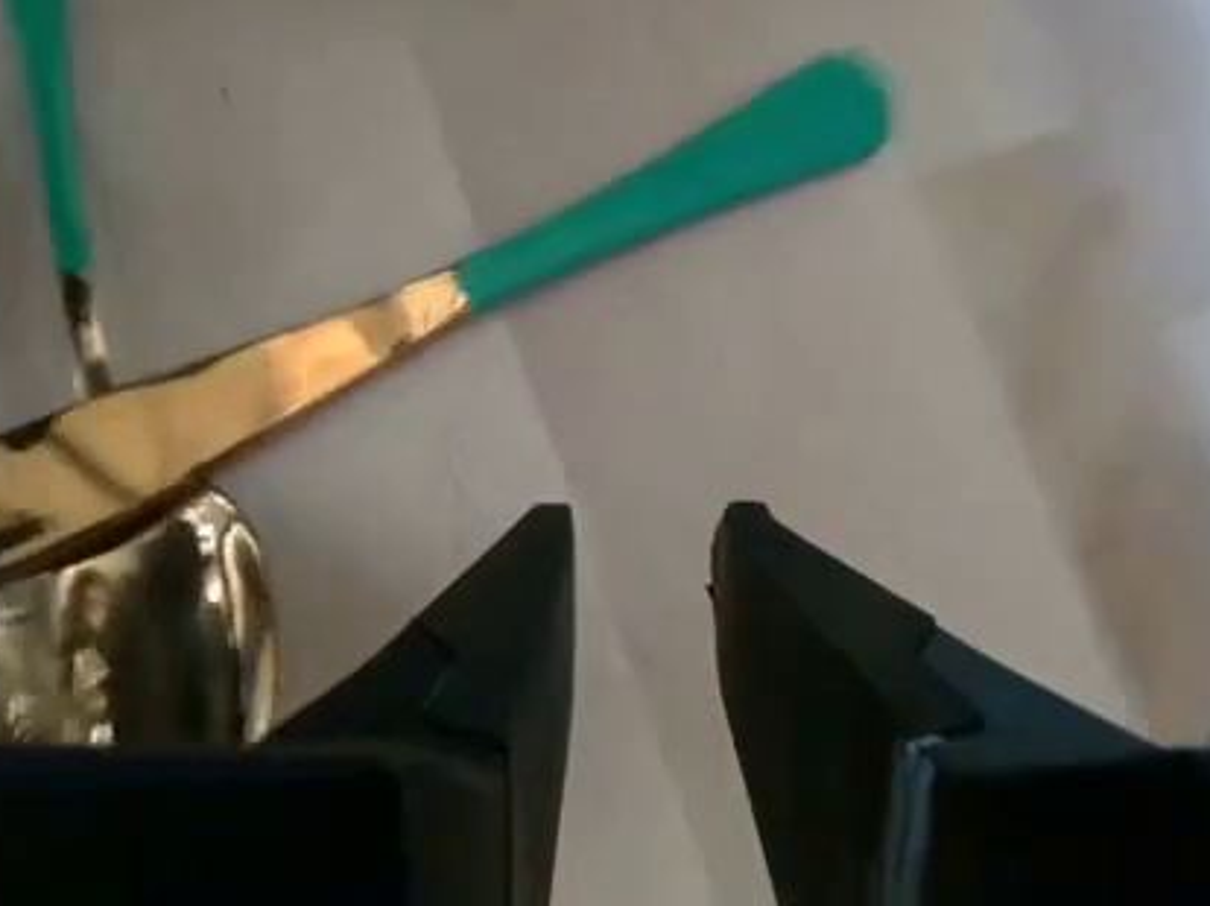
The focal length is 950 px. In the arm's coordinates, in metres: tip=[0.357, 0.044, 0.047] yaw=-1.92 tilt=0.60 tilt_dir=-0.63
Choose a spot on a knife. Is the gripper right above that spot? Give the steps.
Knife: at (42, 495)
Where the gripper would land: (562, 553)
Error right in the image ≈ -0.082 m
Error up in the image ≈ 0.008 m
Image right, in the arm's axes = (cos(yaw), sin(yaw)) = (cos(-1.92), sin(-1.92)) = (-0.342, -0.940)
Image up, in the arm's axes = (-sin(yaw), cos(yaw)) = (0.940, -0.342)
Move = error right × image right + error up × image up = -0.082 × (-0.342, -0.940) + 0.008 × (0.940, -0.342) = (0.036, 0.074) m
New position = tip + move = (0.357, 0.044) + (0.036, 0.074) = (0.393, 0.118) m
Length of the move = √(0.036² + 0.074²) = 0.082 m
Lined up (within 0.02 m)? 0.082 ≥ 0.02, so no
